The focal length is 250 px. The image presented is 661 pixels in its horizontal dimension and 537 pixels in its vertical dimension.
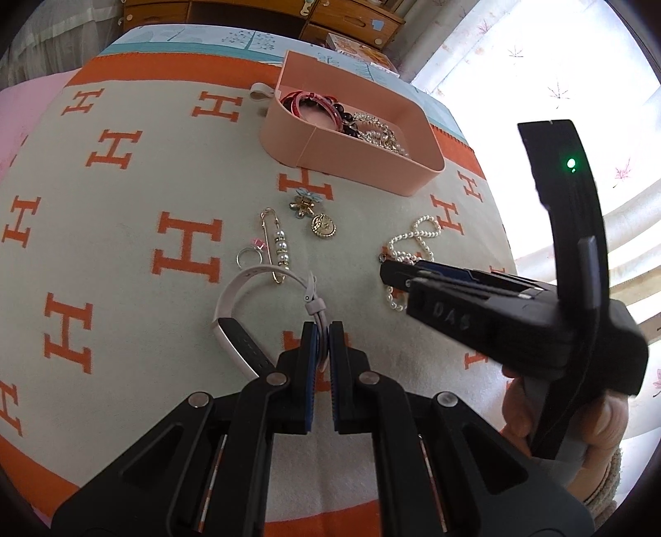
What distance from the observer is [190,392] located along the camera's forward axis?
0.428 ft

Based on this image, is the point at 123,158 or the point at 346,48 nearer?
the point at 123,158

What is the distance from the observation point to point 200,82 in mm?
221

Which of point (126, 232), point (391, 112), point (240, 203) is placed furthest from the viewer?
point (391, 112)

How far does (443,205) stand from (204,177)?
0.279 metres

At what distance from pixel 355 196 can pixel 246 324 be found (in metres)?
0.156

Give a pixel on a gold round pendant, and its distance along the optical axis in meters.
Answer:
(324, 227), 0.212 meters

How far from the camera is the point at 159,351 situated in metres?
0.132

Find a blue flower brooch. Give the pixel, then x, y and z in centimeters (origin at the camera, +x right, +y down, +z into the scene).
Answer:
(305, 204), at (-1.5, -4.6, 20.7)

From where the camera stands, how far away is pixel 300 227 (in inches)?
8.10

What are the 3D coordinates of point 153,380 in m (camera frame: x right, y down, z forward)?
(-0.110, 0.077, 0.123)

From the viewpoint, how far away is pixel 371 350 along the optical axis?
0.191m

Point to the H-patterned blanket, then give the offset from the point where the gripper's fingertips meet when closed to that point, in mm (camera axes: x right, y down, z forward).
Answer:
[123,231], offset (-149, -56, 14)

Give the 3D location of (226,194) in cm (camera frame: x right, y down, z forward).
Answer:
(-7.8, -5.3, 18.9)

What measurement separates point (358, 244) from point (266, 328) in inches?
4.23

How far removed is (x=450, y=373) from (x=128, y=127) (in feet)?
1.329

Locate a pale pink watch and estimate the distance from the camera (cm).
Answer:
[231,326], 14.9 cm

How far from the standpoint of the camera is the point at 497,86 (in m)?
0.401

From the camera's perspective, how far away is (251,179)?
20.3 centimetres

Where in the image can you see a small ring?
[247,256]

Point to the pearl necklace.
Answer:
[417, 235]

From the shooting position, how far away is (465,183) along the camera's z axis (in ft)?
1.168

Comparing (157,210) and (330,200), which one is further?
(330,200)
